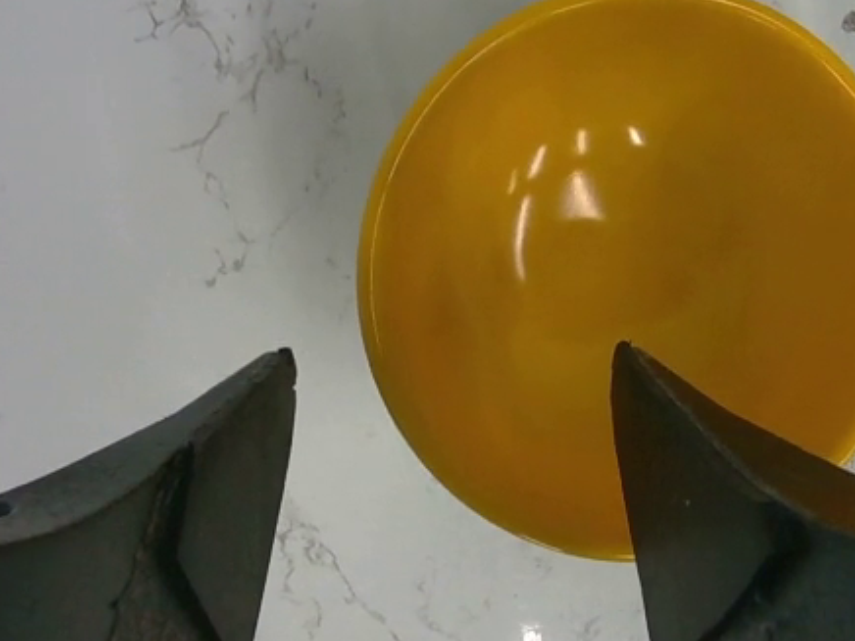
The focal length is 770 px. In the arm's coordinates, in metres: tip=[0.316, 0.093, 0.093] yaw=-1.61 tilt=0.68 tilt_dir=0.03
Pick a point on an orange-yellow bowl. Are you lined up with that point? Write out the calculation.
Orange-yellow bowl: at (648, 165)
Going straight down, the gripper lands at: (457, 334)
Gap right in the picture ~ 0.045 m
Gap up in the picture ~ 0.035 m
Picture right, in the arm's axes = (cos(yaw), sin(yaw)) = (cos(-1.61), sin(-1.61)) = (-0.039, -0.999)
Picture up, in the arm's axes = (-sin(yaw), cos(yaw)) = (0.999, -0.039)
Move = gap right * picture right + gap up * picture up = 0.045 * (-0.039, -0.999) + 0.035 * (0.999, -0.039) = (0.033, -0.046) m
Goal = tip + move = (0.316, 0.093) + (0.033, -0.046) = (0.349, 0.047) m
Length of the move = sqrt(0.033**2 + (-0.046)**2) = 0.057 m
Lined up (within 0.02 m)? 0.057 >= 0.02, so no
